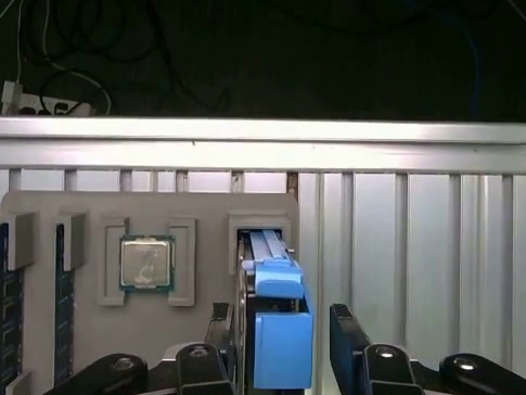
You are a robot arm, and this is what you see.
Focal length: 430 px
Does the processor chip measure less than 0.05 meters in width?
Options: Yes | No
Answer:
Yes
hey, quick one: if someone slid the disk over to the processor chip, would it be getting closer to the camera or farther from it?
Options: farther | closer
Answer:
farther
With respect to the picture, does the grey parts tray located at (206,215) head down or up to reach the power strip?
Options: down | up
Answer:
up
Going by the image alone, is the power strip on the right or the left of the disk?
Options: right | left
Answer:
left
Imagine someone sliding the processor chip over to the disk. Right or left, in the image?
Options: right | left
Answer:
right
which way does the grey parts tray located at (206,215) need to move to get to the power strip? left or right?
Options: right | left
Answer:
left
